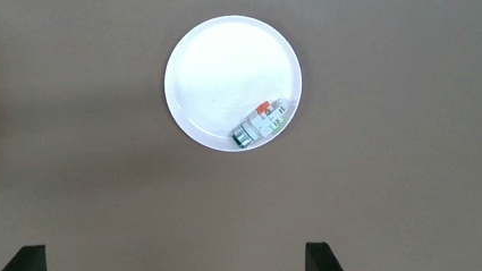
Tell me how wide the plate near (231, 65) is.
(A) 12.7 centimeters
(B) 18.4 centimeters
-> B
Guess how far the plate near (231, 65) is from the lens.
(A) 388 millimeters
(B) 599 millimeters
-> B
